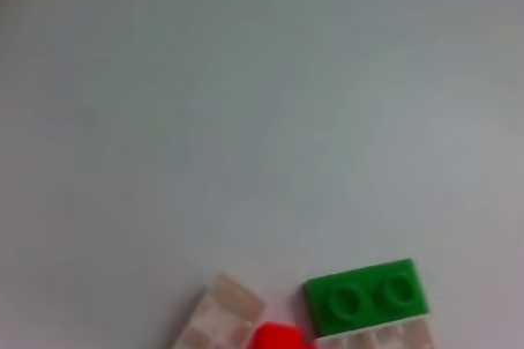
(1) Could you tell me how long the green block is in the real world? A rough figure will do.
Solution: around 3 cm
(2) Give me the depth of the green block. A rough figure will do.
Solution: around 19 cm
